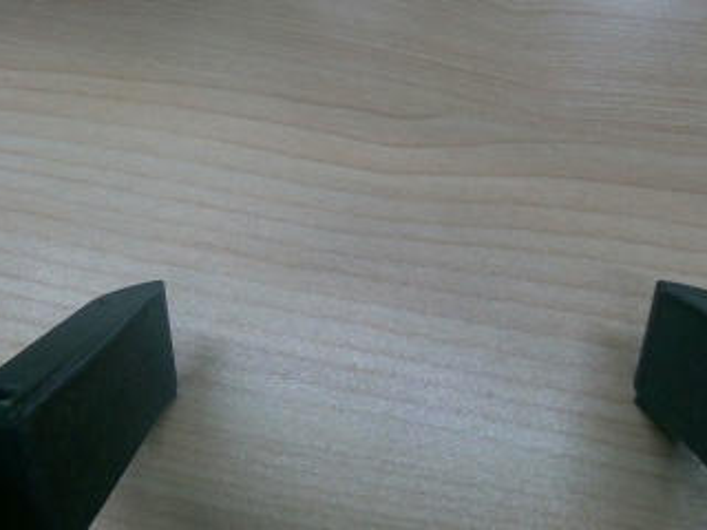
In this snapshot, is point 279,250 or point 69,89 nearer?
point 279,250

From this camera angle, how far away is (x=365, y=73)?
132 mm

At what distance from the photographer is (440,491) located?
0.284ft

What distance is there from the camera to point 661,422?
8.5 centimetres

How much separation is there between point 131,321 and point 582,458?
82mm

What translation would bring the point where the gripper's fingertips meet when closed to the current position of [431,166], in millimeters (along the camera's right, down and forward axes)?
(9, -31, 6)

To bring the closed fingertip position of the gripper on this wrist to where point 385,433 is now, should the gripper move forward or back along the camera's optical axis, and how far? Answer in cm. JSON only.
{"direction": "back", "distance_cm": 2.1}

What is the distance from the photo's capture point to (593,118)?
4.86 inches

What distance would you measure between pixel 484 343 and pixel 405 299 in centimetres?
1.9

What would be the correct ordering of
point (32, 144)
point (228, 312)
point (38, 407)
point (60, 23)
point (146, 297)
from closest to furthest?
1. point (38, 407)
2. point (146, 297)
3. point (228, 312)
4. point (32, 144)
5. point (60, 23)

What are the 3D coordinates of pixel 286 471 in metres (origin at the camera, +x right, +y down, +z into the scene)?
(-0.012, 0.038, 0.089)

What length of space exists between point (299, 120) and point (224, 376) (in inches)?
2.66

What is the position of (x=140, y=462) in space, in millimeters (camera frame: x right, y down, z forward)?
(-40, 37, 90)

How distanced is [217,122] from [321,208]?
3.9 cm

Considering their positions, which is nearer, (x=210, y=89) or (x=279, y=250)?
(x=279, y=250)

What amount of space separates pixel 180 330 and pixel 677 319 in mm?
91

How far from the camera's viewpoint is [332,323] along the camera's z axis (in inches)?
3.98

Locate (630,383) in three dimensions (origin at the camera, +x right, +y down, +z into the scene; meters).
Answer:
(0.055, 0.024, 0.094)

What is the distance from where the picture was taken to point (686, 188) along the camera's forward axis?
113mm

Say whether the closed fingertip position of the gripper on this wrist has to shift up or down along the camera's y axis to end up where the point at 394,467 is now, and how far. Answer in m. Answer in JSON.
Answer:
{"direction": "down", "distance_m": 0.031}

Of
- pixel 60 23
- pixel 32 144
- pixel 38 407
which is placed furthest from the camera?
pixel 60 23

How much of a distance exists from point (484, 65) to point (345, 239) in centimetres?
6.7

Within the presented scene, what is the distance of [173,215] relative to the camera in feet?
0.37

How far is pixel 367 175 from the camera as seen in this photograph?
11.7 cm

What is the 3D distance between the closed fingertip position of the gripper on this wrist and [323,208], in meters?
0.03

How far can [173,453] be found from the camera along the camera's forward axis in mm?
91

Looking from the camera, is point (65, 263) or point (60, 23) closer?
point (65, 263)
